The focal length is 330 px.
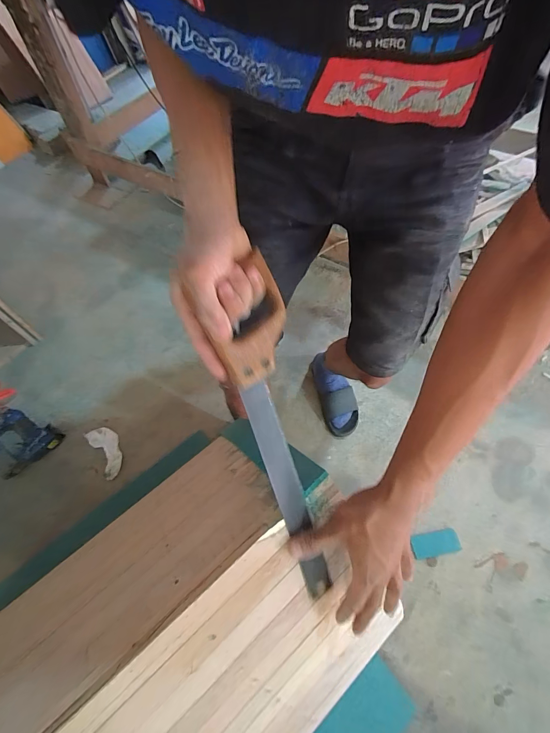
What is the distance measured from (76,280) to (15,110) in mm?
1108

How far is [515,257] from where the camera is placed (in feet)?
0.800

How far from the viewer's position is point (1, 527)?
1.039 meters

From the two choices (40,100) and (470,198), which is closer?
(470,198)

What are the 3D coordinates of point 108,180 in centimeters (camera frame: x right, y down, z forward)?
(-77.6, -86.6, 153.7)

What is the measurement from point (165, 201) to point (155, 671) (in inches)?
66.64

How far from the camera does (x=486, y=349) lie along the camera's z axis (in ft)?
0.846

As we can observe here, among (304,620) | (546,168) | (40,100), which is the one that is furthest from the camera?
(40,100)

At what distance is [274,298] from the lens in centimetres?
34.6

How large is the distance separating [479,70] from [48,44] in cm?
158.6

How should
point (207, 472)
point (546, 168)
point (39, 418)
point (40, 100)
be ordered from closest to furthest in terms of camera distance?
point (546, 168) → point (207, 472) → point (39, 418) → point (40, 100)

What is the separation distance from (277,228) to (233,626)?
18.87 inches

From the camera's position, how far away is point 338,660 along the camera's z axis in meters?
0.435

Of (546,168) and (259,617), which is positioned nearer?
(546,168)

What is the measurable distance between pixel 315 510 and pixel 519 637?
79.6 cm

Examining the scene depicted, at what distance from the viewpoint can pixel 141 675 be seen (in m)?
0.307

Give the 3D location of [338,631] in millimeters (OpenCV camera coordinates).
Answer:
(81, 337, 418)

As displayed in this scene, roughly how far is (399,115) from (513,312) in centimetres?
15.9

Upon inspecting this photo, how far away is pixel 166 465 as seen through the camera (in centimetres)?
97.2

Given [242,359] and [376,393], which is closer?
[242,359]

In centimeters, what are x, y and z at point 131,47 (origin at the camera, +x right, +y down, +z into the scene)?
(-89.5, -198.3, 205.0)

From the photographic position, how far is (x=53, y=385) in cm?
111.1

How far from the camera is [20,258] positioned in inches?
53.34
